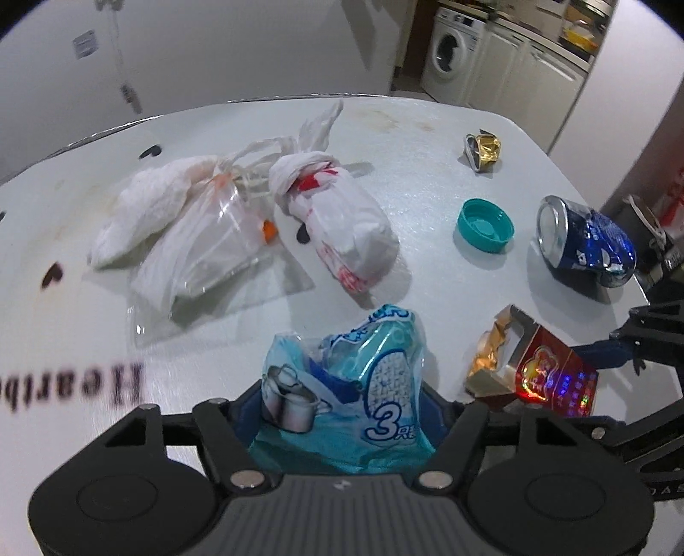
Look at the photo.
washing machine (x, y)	(453, 56)
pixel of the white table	(428, 141)
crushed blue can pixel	(586, 244)
